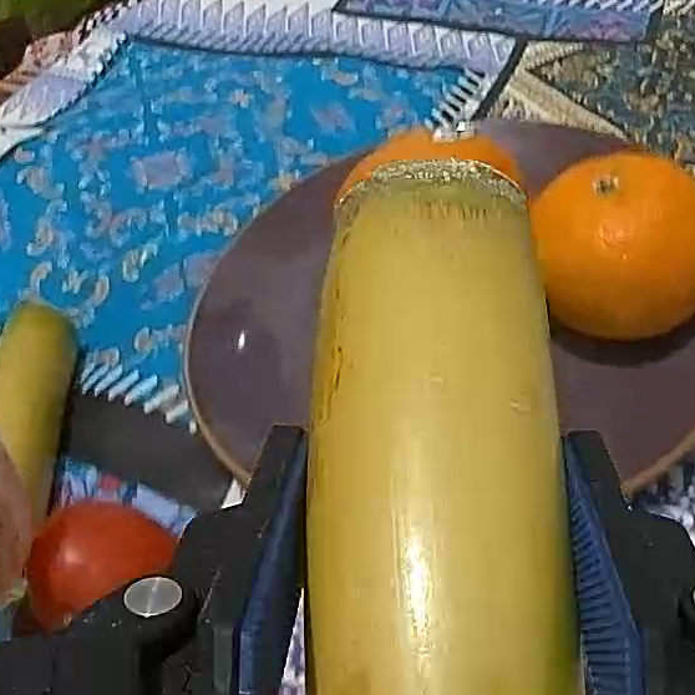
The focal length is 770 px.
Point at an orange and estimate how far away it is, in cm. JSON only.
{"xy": [627, 232], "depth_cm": 22.2}
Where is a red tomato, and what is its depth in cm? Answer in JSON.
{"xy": [94, 546], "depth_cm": 18.8}
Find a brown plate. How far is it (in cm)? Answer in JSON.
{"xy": [654, 395], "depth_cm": 22.4}
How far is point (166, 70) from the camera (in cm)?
47.4
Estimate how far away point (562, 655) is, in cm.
8.9
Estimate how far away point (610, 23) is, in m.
0.443
